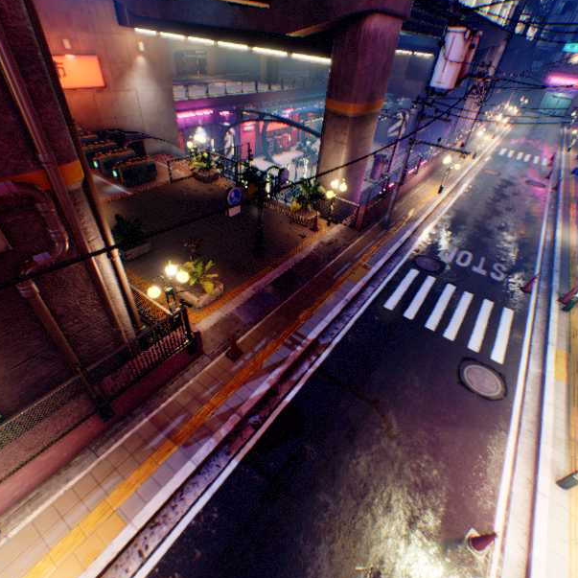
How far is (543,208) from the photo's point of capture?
785 inches

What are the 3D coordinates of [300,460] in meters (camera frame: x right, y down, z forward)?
(0.27, 3.92, 6.96)

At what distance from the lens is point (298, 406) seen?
7.96 meters

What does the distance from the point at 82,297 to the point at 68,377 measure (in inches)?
82.3

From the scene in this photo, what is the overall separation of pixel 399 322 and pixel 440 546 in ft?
20.4

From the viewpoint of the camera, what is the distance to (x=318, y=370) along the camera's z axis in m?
8.88

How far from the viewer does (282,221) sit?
14.8m

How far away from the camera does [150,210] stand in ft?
48.0

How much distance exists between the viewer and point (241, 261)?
1207 cm

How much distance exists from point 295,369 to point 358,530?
155 inches

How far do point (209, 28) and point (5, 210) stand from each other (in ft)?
52.8

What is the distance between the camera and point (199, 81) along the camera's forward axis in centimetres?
4817

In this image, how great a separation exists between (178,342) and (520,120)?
202ft

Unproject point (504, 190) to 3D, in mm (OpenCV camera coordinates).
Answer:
(15679, -7161, 22016)

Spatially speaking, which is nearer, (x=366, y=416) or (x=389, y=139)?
(x=366, y=416)

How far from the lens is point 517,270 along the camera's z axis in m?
13.9

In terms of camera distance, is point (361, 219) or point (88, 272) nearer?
point (88, 272)

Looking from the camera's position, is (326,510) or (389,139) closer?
(326,510)

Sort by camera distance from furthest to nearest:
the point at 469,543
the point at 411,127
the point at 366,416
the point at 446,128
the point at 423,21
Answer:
the point at 411,127 > the point at 446,128 > the point at 423,21 > the point at 366,416 > the point at 469,543

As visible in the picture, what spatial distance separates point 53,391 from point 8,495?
2.31 metres

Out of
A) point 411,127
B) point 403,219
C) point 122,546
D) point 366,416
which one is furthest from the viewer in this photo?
point 411,127

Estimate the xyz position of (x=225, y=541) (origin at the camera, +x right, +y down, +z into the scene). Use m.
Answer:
(-1.19, 4.77, 5.77)

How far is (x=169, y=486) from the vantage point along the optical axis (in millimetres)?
6220
